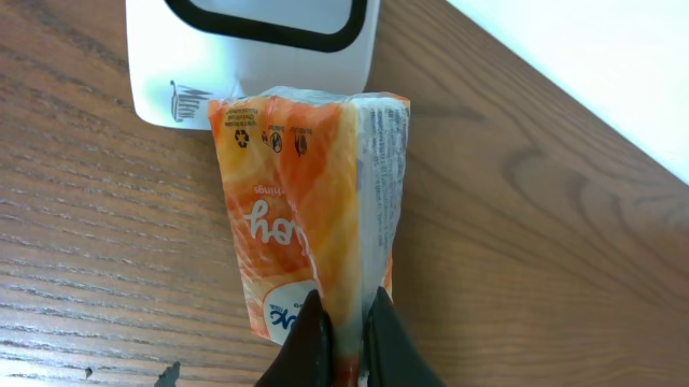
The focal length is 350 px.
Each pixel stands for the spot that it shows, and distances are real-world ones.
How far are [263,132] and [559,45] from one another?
10.64 inches

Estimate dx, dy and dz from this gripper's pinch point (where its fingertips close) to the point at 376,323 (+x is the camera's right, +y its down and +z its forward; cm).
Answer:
(0.7, -0.7, -2.2)

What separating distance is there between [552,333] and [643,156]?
0.24 meters

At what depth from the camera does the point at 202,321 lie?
0.17 m

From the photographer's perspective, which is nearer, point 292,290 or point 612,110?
point 292,290

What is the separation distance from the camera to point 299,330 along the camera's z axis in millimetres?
71

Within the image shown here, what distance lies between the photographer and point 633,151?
0.37 metres

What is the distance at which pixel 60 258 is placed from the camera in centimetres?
14.6

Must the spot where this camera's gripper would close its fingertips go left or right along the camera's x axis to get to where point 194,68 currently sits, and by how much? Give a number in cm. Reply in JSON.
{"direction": "left", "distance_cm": 4.8}

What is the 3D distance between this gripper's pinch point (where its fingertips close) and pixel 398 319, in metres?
0.02

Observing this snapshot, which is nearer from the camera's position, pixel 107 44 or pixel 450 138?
pixel 107 44

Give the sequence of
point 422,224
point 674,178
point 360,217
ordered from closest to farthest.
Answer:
point 360,217
point 422,224
point 674,178

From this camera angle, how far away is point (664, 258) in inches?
16.08

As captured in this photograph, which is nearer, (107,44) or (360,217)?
(360,217)

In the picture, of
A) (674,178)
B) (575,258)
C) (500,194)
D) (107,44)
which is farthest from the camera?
(674,178)

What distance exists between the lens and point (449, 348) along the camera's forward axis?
0.25 metres

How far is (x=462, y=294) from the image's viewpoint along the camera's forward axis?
0.837 feet

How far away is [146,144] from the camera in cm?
16.1

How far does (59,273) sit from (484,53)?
0.971 ft

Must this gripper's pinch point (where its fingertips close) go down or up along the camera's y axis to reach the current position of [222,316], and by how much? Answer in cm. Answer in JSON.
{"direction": "down", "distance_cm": 2.9}

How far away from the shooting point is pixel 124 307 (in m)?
0.16

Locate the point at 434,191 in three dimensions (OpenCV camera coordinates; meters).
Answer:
(0.065, 0.000, 0.243)

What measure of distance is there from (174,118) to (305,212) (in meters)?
0.10

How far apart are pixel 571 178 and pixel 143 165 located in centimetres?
34.3

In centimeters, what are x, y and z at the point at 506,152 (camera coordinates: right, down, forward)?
(13.2, -3.2, 27.8)

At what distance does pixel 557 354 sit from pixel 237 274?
29.7cm

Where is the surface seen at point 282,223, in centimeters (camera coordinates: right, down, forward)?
(-1.6, 0.9, 9.7)
